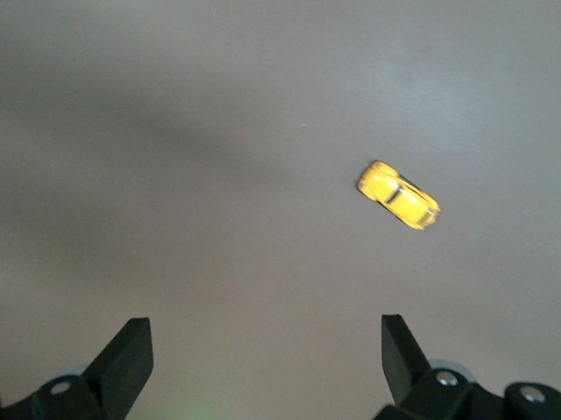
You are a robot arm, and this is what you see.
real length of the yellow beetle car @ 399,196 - 11.3 cm
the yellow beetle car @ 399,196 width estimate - 4.5 cm
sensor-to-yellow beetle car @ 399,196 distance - 47.7 cm
